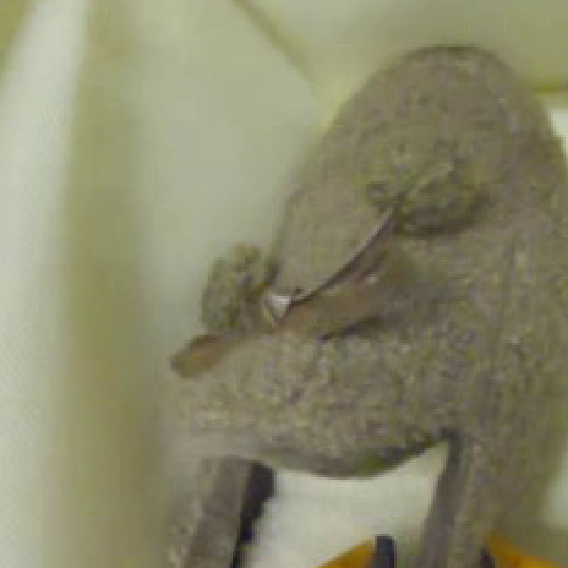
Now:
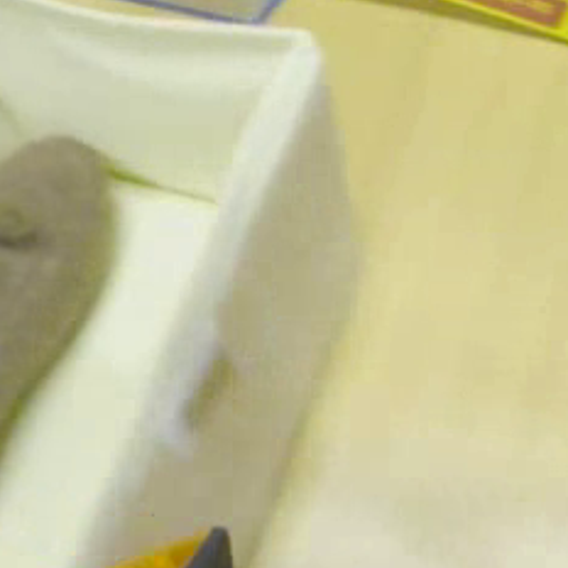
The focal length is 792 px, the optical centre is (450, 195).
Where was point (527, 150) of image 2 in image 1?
out of view
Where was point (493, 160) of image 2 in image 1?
out of view
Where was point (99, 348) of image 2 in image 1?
out of view
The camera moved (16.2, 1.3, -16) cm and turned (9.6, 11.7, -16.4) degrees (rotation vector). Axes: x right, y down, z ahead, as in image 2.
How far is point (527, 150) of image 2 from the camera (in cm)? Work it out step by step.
Same point in image 1: out of view, so can't triangulate
Estimated depth ~ 44.7 cm
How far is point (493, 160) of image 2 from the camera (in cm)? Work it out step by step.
Same point in image 1: out of view, so can't triangulate
Estimated depth ~ 44.2 cm
